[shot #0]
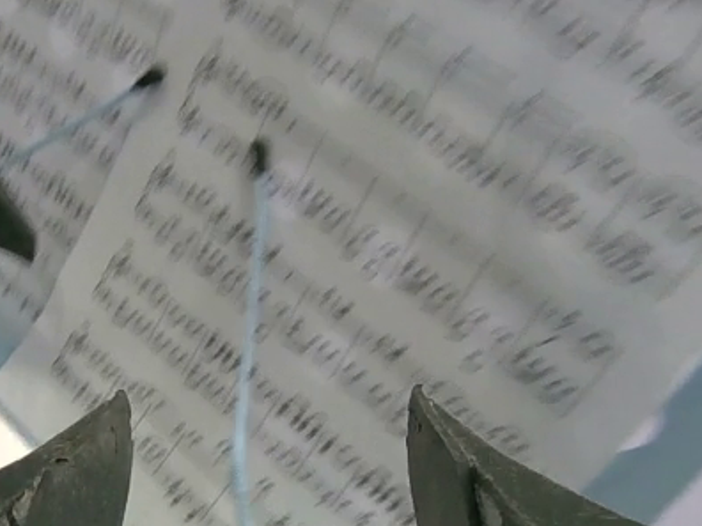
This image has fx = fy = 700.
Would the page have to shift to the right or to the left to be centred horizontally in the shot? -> Left
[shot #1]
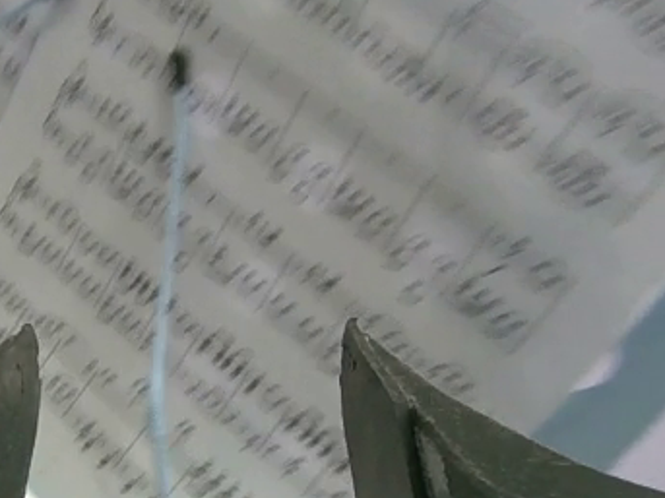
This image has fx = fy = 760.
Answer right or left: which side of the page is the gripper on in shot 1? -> Left
